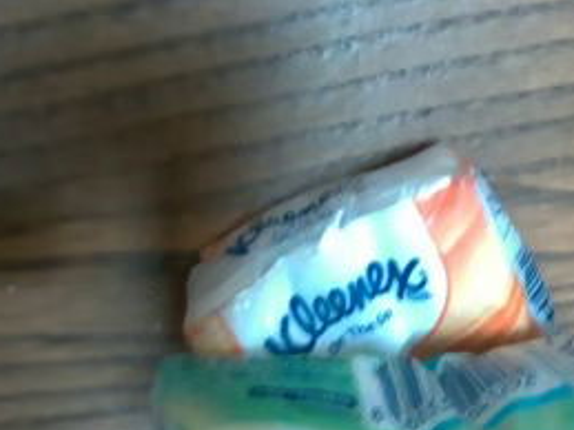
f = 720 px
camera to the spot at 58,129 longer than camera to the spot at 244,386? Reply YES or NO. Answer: YES
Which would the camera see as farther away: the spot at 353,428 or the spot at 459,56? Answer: the spot at 459,56
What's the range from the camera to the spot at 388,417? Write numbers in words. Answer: nine centimetres
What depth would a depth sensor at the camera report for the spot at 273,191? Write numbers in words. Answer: thirteen centimetres
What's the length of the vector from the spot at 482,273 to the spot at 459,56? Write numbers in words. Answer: four centimetres
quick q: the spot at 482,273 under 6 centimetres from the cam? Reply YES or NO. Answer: NO
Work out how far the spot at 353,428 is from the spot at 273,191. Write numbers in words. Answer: five centimetres
